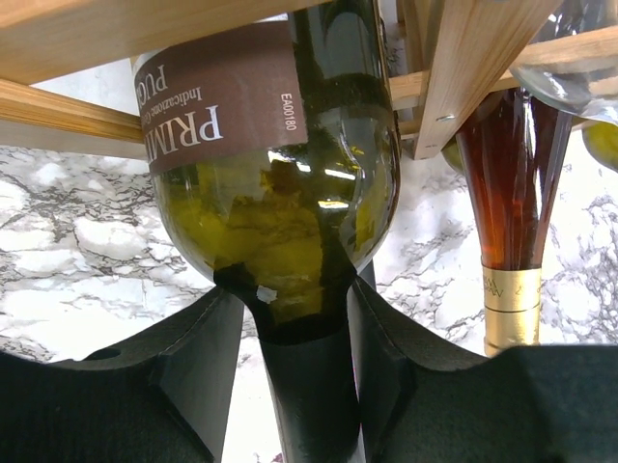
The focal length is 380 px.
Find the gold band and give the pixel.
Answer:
(512, 304)

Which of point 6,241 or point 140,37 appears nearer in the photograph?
point 140,37

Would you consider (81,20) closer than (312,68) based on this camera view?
Yes

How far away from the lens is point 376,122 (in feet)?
0.32

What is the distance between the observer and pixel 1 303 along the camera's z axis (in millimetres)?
203

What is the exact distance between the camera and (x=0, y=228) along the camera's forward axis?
203 mm

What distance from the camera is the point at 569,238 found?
51.4cm

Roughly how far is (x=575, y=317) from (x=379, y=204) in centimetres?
55.6

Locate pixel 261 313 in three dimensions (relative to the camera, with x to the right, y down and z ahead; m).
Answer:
(-0.015, 0.023, 0.112)

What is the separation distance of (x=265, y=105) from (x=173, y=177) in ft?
0.10

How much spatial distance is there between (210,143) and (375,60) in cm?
4.8

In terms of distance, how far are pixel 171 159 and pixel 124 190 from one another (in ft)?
0.54

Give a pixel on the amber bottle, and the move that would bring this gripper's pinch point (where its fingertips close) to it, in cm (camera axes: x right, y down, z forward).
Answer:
(507, 184), offset (10.7, -4.5, 4.4)

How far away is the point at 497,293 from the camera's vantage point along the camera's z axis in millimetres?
208

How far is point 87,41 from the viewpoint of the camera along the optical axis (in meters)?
0.07

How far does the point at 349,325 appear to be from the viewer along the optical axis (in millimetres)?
126

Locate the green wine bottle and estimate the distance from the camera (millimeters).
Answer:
[291, 213], 94 millimeters

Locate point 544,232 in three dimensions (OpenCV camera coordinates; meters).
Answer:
(0.123, -0.002, 0.199)

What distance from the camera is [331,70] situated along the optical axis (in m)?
0.09

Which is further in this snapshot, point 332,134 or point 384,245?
point 384,245
